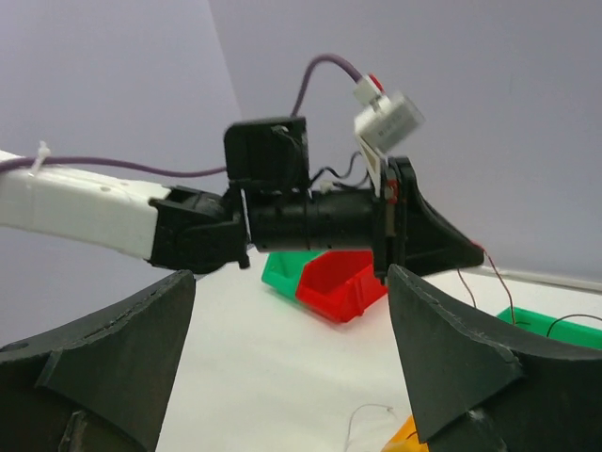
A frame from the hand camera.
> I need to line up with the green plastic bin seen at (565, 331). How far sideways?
Right: 30.4 centimeters.
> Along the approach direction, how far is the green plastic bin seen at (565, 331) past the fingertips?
About 9.6 centimeters.
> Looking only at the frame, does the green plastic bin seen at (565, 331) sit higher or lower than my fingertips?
Lower.
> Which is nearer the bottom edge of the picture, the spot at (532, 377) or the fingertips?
The spot at (532, 377).
